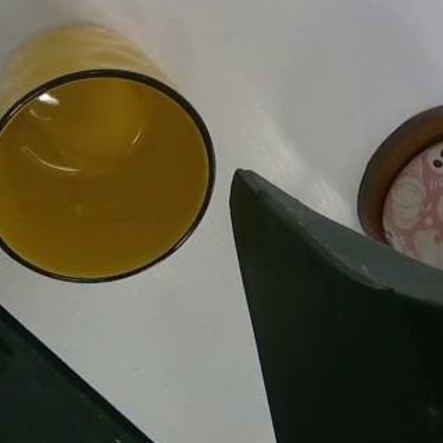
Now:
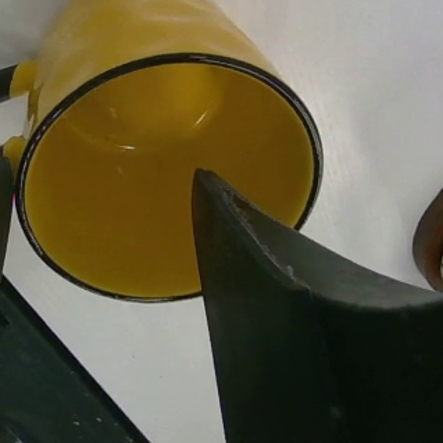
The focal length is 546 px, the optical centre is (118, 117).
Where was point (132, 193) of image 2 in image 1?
[88, 203]
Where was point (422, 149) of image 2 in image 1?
[339, 131]
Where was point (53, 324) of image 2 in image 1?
[55, 347]
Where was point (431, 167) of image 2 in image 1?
[351, 145]
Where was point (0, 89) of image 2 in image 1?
out of view
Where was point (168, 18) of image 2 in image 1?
[76, 52]
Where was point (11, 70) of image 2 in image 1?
out of view
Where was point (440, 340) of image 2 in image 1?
on the gripper
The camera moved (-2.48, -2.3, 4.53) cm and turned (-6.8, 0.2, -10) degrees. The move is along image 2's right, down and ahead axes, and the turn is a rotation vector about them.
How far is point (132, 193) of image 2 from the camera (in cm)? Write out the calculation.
In image 1: (88, 203)
Lens distortion: small
Without the rotation = (88, 203) rotated by (6.8, -0.2, 10) degrees = (78, 131)
Disparity in y = 131 - 193 = -62 px
Pixels from centre = 131 - 117 = 14 px
Depth = (focal length × move down - pixels from centre × move ahead) / disparity = (546 × (-2.3) - 14 × 4.53) / (-62) = (-1255.8 - 63.42) / (-62) = -1319.22 / (-62) = 21.3 cm
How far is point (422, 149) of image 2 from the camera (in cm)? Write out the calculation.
In image 1: (339, 131)
Lens distortion: small
Without the rotation = (339, 131) rotated by (6.8, -0.2, 10) degrees = (337, 104)
Disparity in x = 337 - 422 = -85 px
Pixels from centre = 337 - 118 = 219 px
Depth = (focal length × move right - pixels from centre × move ahead) / disparity = (546 × (-2.48) - 219 × 4.53) / (-85) = (-1354.08 - 992.07) / (-85) = -2346.15 / (-85) = 27.6 cm
